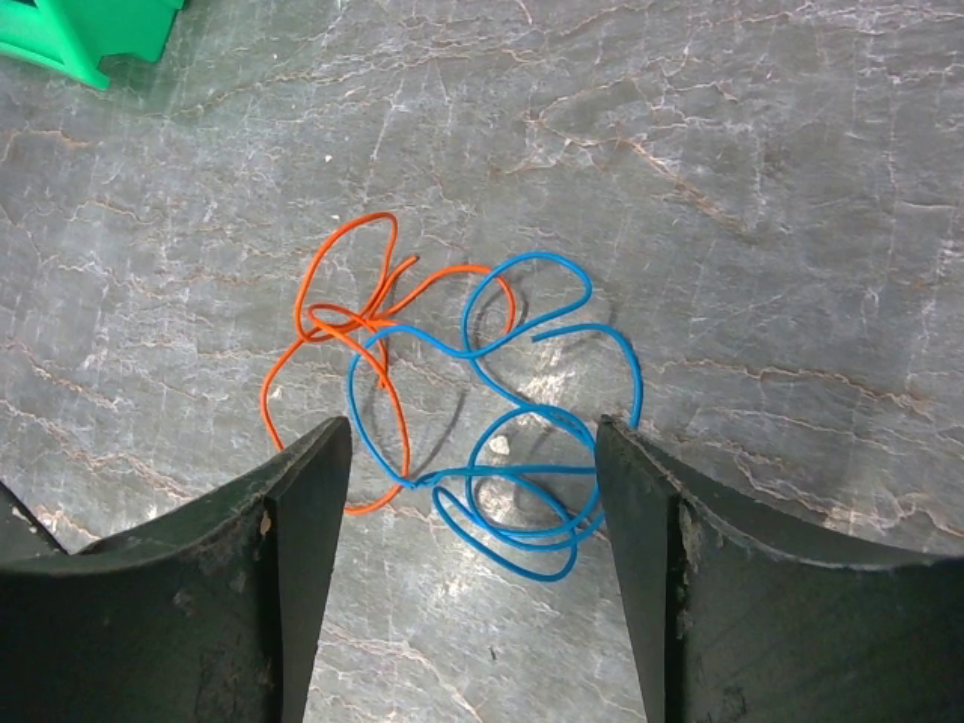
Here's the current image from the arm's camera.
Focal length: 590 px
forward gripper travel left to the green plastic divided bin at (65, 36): 0.186 m
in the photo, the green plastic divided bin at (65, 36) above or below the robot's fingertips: above
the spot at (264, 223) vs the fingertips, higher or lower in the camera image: higher
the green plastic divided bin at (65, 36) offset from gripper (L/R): left by 0.171 m
